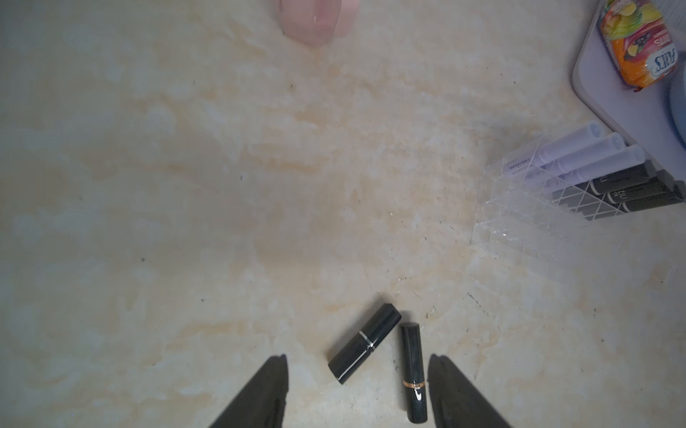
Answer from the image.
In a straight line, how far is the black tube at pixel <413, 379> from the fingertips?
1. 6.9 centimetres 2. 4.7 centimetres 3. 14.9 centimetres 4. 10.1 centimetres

3

